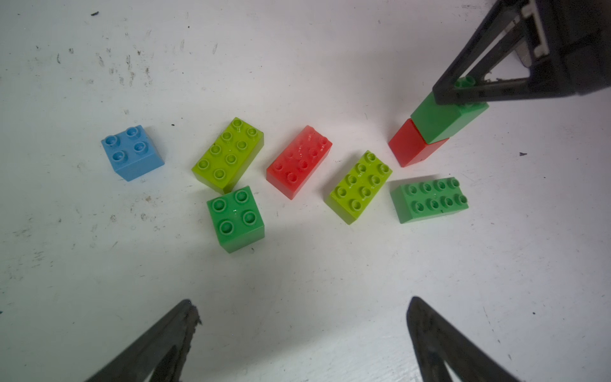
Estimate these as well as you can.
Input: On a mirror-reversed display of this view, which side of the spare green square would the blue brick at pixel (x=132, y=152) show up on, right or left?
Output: Right
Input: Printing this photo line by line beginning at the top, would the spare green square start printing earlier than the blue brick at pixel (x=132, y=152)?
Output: No
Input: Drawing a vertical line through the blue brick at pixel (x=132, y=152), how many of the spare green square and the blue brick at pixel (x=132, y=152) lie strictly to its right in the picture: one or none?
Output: One
